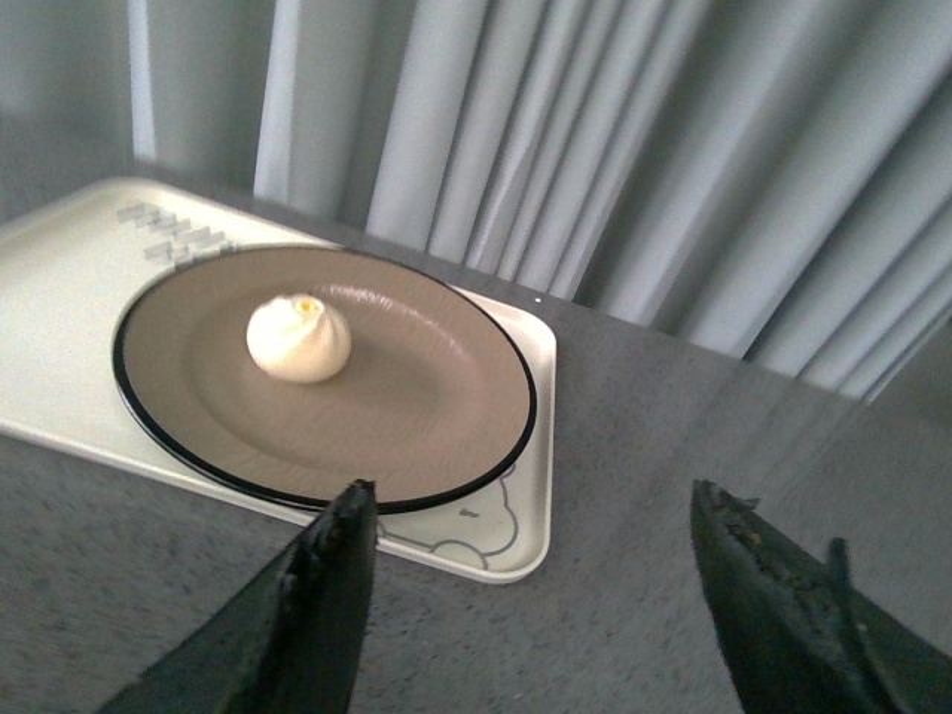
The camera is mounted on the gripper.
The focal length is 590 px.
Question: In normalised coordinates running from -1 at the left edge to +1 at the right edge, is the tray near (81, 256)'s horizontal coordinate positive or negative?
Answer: Negative.

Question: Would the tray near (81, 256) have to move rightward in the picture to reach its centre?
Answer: Yes.

